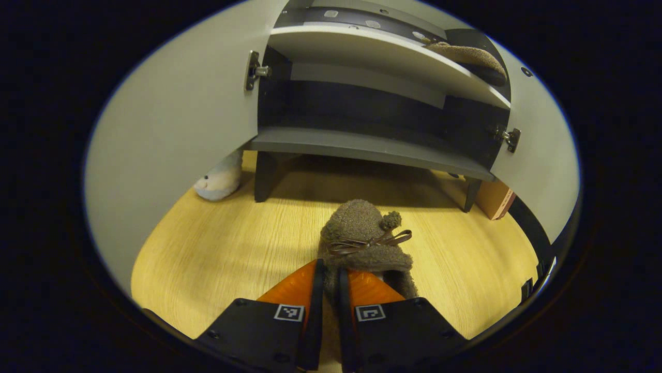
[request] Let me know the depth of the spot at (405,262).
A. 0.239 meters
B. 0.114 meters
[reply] B
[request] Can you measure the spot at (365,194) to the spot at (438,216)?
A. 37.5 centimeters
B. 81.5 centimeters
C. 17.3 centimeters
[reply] C
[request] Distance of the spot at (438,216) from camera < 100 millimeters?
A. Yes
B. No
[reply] B
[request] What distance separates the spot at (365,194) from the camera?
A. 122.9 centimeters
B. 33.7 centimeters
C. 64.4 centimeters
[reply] B
